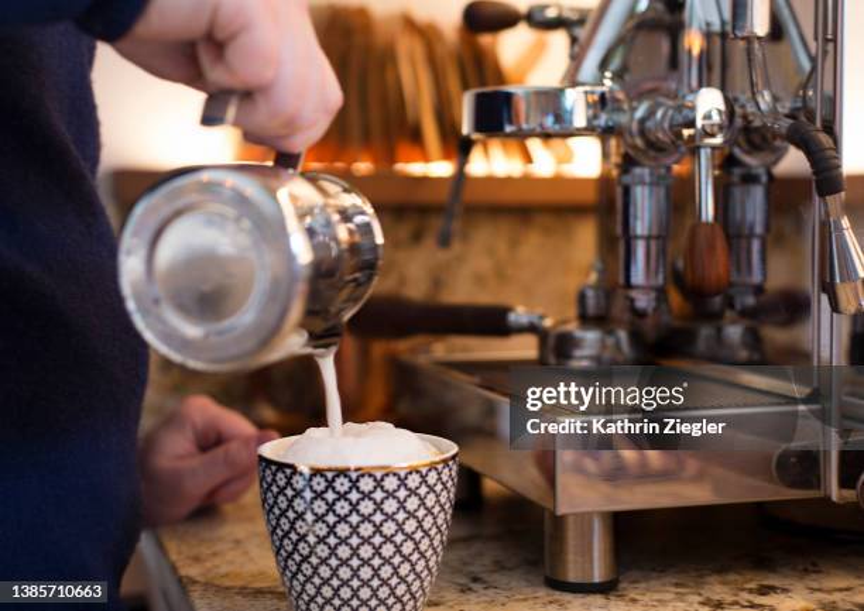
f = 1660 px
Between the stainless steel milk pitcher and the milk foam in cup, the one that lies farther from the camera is the milk foam in cup.
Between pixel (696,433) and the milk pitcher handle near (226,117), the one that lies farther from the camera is pixel (696,433).
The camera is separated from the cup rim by 77.4 centimetres.
